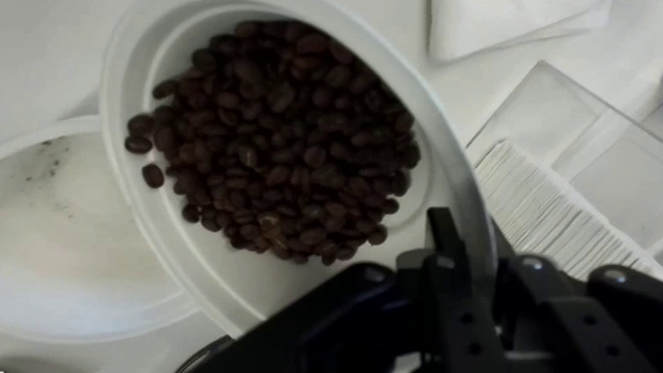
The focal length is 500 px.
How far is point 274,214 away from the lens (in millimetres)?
196

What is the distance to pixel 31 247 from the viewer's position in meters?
0.314

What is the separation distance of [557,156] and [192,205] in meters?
0.353

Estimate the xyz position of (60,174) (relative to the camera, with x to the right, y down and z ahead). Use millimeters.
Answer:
(-151, -7, 293)

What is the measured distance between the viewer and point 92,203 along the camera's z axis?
313mm

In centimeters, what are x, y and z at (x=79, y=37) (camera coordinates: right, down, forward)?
(-12.3, -7.3, 25.5)

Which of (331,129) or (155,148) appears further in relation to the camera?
(155,148)

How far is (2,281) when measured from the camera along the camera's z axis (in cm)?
30.6

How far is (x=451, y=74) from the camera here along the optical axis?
0.348 meters

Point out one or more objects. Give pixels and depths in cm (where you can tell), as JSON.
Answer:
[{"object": "clear holder", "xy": [629, 163]}, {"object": "tilted bowl", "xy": [260, 283], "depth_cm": 21.9}, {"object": "standing bowl", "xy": [63, 259], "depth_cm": 32.9}]

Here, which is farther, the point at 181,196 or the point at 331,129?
the point at 181,196

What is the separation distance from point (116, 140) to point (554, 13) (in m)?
0.281

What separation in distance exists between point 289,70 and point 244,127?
2.9 cm

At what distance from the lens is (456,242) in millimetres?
139

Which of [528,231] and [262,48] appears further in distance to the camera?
[528,231]

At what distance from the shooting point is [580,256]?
0.331 metres

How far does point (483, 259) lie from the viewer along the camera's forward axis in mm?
134

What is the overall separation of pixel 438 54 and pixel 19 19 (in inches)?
8.89
